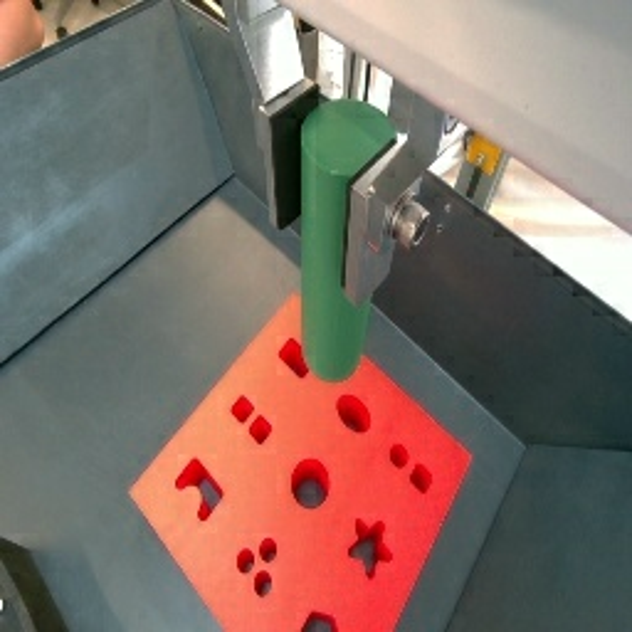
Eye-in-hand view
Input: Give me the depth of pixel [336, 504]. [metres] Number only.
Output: 0.349
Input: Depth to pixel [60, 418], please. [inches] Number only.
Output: 16.8
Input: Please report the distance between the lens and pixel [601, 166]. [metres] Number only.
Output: 0.060
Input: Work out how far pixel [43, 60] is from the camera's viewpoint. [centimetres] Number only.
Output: 46.7
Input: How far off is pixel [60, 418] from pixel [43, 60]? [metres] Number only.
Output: 0.327
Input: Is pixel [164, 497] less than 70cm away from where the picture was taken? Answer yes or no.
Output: yes
